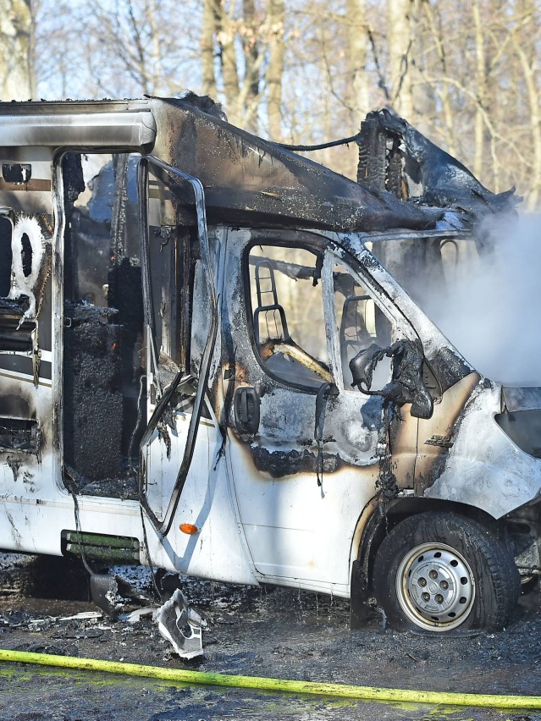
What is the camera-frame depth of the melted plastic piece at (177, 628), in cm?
570.3
